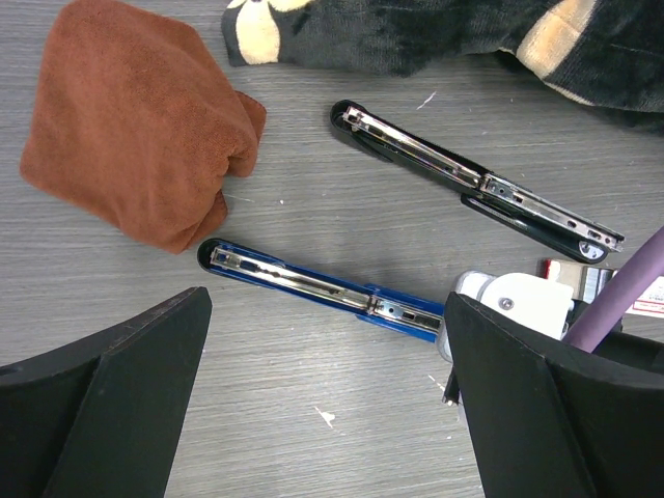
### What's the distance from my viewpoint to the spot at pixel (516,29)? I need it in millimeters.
288

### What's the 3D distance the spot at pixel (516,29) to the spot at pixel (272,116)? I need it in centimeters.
19.6

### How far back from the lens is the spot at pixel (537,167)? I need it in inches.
15.0

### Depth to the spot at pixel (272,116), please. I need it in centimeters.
34.5

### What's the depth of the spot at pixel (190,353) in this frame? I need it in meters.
0.129

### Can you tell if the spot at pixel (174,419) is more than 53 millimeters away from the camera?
yes

